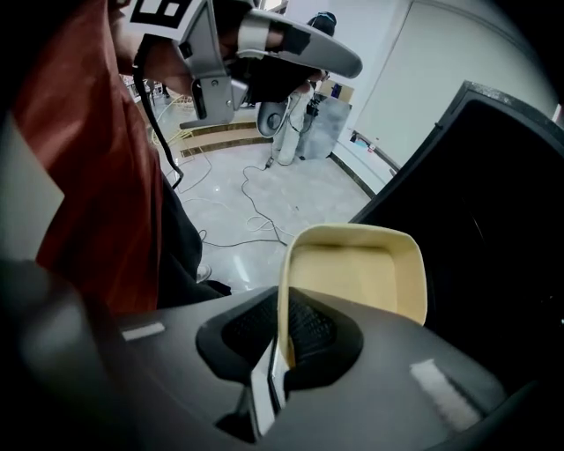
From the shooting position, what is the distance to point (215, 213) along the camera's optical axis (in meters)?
0.98

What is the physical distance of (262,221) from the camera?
1.02 m

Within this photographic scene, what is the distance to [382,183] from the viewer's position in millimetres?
1300

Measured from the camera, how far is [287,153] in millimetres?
1375

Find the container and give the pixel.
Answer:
[356, 277]

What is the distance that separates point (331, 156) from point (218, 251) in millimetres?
1885

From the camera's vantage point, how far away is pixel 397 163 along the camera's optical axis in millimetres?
1209

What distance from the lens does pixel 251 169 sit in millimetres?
1326

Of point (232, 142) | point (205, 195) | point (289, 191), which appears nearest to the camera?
point (205, 195)

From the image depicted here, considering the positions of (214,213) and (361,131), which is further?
(361,131)

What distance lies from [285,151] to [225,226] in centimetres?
102.6

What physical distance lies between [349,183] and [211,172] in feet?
5.26

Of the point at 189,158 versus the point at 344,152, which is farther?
the point at 344,152

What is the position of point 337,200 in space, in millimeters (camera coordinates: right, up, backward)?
(576, 232, -1325)

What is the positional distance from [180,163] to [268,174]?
3.369ft

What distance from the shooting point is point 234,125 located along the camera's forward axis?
1532 mm

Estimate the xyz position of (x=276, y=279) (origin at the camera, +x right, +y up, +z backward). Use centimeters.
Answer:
(-4.4, -36.8, -81.2)

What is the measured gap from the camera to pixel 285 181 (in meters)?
1.32
